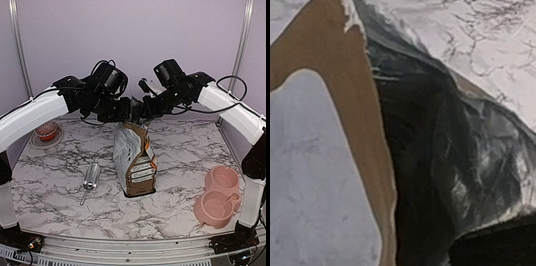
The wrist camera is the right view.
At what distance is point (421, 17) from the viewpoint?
577 mm

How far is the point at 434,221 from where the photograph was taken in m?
0.133

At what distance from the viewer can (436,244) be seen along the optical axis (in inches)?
5.24

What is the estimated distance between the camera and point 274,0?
499 mm

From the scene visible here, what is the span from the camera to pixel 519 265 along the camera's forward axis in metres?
0.114

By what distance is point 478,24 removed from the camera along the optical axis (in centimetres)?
61.6

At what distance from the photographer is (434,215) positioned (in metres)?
0.133
